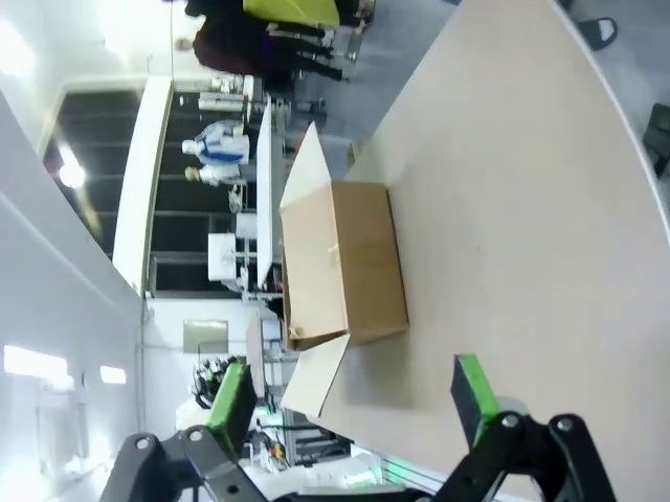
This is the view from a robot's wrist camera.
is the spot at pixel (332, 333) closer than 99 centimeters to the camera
Yes
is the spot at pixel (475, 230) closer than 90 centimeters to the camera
Yes
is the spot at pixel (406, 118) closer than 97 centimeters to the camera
Yes
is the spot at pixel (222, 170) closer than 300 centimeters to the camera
No
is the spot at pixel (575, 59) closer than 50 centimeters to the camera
Yes
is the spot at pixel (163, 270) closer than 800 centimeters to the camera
Yes
